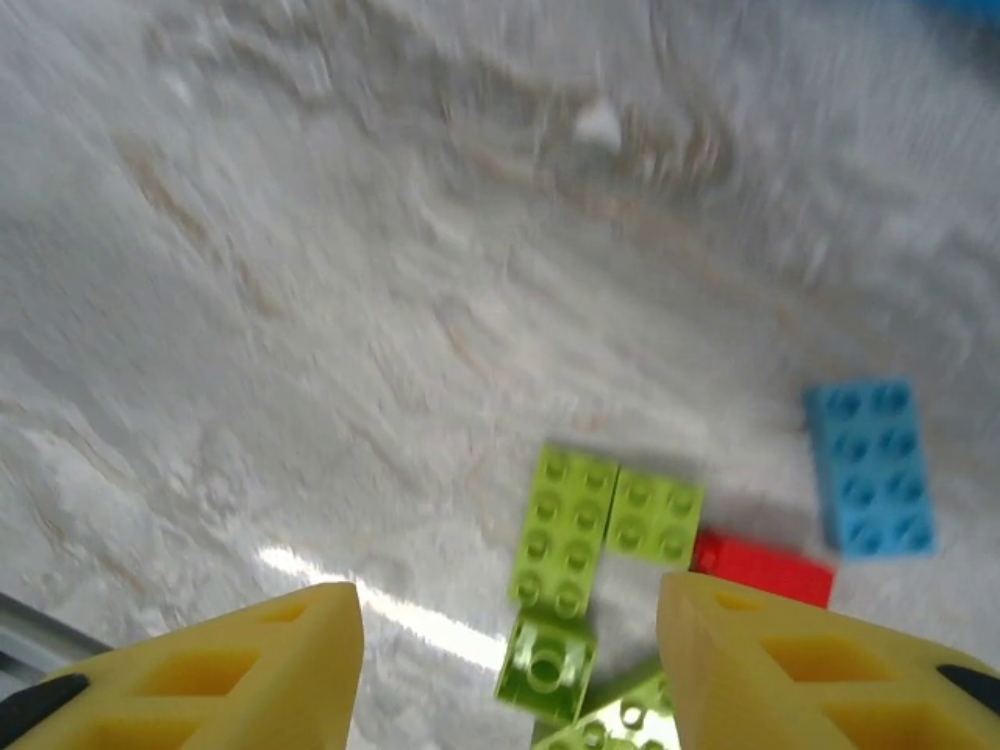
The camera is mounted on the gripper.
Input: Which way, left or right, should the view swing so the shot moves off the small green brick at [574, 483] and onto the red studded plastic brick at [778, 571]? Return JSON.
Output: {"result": "right"}
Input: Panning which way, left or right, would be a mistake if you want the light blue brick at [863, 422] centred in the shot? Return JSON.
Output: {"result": "left"}
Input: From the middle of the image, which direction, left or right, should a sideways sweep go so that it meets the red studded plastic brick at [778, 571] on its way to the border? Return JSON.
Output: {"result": "right"}
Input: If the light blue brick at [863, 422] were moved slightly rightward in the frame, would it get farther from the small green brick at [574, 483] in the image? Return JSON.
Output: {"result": "yes"}
